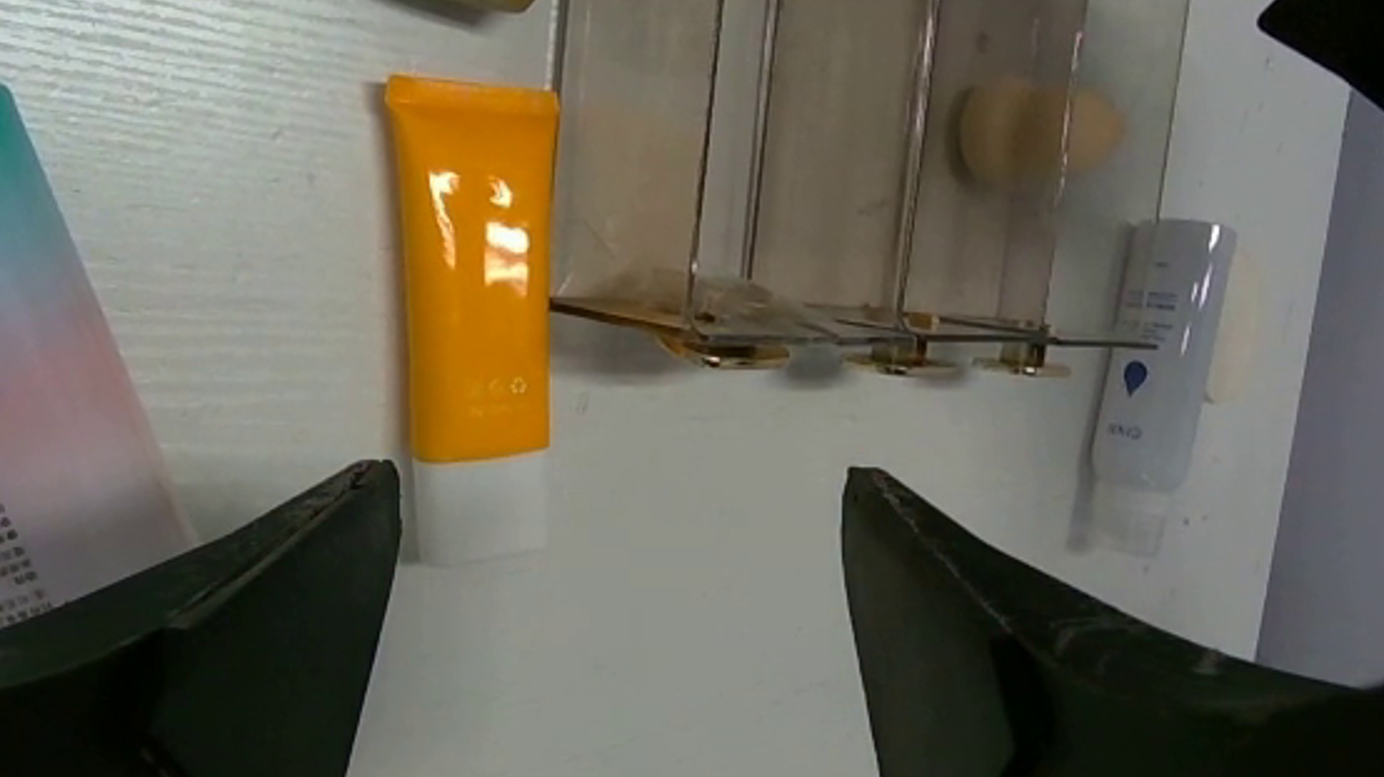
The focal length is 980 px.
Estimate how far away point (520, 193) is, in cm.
23.9
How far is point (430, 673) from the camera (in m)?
0.259
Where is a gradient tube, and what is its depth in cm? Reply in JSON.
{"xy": [23, 493], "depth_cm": 15.3}
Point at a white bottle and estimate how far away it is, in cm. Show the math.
Pixel: (1177, 273)
Opposite edges: (1122, 549), (1188, 221)
Size in pixels = sqrt((1188 - 1122)**2 + (549 - 221)**2) = 335 px
Real size ~ 16.0 cm
Depth = focal length * real size / size in pixels = 980 * 16.0 / 335 = 46.8 cm
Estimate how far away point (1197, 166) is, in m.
0.527
